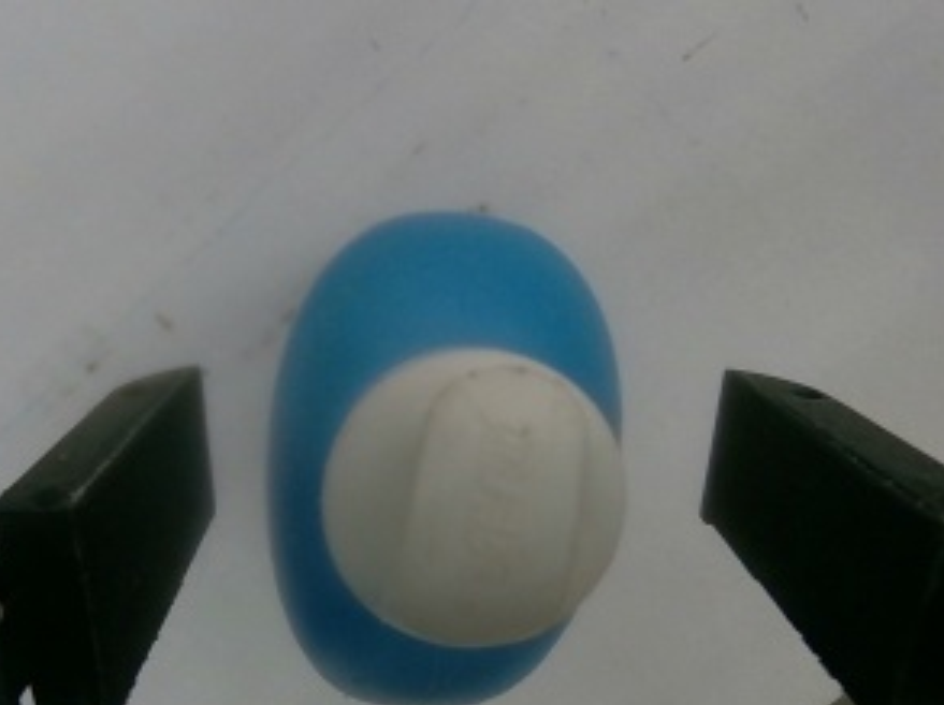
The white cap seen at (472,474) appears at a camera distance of 6.6 centimeters.
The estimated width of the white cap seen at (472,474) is 3.1 centimeters.
